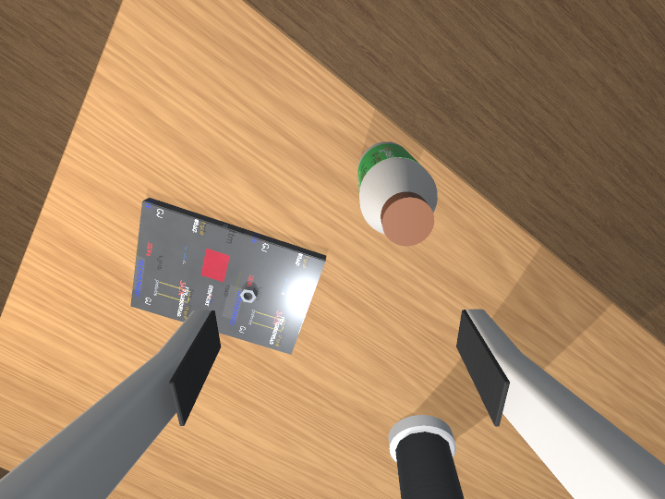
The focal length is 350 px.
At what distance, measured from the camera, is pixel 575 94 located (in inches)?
43.78

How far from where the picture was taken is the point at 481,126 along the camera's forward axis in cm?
116.4

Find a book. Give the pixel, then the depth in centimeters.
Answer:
[218, 273], 38.8 centimeters

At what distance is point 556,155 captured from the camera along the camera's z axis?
46.82 inches

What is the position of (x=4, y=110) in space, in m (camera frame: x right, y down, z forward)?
(-1.155, -0.489, 1.226)

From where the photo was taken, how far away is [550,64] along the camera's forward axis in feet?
3.55

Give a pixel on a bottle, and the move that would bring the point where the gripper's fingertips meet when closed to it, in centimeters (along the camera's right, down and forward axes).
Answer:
[396,190], offset (3.8, -6.0, 11.3)

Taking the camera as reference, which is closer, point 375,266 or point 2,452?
point 375,266

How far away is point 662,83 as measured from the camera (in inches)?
42.80

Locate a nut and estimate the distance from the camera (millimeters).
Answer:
(247, 298), 393 millimeters

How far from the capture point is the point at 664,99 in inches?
43.47

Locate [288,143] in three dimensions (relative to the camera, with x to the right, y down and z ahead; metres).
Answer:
(-0.043, -0.103, 0.340)

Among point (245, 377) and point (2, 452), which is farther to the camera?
point (2, 452)

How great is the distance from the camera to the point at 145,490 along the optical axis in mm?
577

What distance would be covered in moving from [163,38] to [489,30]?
1.08 metres

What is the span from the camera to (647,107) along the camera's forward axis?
1116 mm

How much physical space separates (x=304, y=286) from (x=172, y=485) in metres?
0.45

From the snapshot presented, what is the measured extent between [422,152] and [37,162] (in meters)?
1.54

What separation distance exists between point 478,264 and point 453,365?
14.2cm

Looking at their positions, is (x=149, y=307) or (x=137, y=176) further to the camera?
(x=149, y=307)
